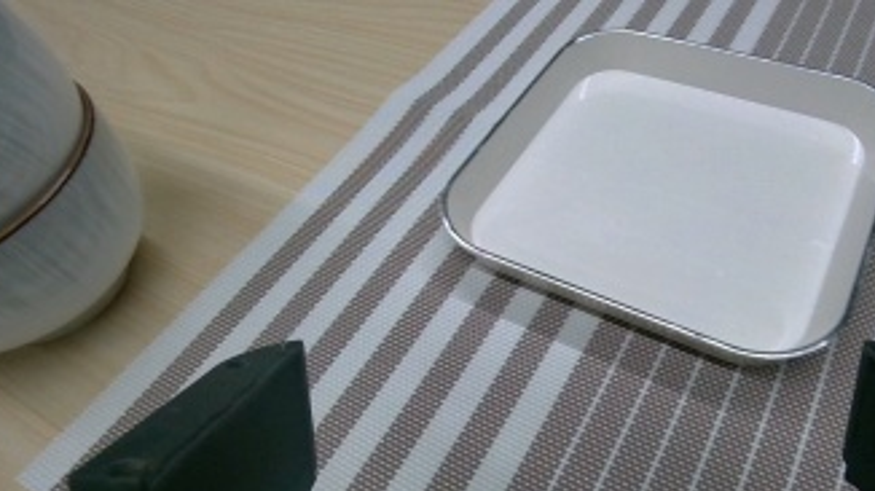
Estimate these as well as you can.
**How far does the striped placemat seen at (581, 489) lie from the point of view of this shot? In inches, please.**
7.0 in.

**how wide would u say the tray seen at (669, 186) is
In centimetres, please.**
15.2 cm.

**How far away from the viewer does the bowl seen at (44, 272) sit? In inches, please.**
7.4 in.

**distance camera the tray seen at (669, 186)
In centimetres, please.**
24.4 cm.

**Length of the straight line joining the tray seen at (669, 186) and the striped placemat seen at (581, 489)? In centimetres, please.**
13.3 cm.

